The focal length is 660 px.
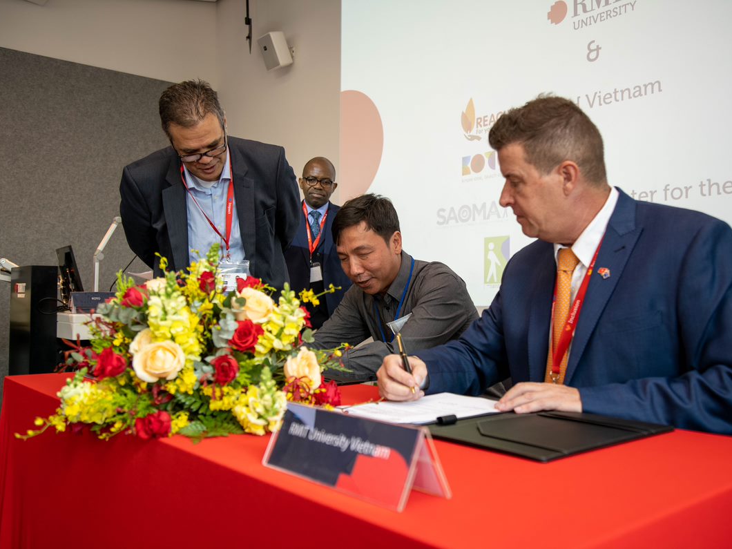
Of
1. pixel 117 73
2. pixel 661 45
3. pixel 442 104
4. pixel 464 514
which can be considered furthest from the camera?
pixel 117 73

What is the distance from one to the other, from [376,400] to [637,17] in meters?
1.69

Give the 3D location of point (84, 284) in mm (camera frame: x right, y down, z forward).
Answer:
(-2318, 80, 5528)

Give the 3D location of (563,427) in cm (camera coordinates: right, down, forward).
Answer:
(31, 24, 103)

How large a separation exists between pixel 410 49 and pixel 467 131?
0.54m

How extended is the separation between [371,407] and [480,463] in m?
0.43

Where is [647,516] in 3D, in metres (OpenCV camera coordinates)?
(0.27, 0.24, 0.64)

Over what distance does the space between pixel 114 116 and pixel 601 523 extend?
578cm

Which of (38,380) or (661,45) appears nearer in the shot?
(38,380)

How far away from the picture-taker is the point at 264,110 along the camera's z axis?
542 cm

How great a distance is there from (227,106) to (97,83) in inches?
41.7

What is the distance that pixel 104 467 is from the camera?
3.84ft

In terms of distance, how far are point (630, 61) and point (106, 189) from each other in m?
4.54

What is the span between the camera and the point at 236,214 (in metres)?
2.33

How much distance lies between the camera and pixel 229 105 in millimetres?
5868

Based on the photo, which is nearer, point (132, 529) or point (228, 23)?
point (132, 529)

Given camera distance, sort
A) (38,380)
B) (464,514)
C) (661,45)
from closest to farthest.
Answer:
(464,514)
(38,380)
(661,45)

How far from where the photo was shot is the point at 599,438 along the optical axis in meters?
0.96

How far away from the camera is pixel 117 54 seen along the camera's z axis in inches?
223

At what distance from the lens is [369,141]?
3.41 metres

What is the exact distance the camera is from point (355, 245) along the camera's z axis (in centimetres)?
232

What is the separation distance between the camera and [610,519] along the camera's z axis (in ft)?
2.06

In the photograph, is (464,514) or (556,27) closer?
(464,514)
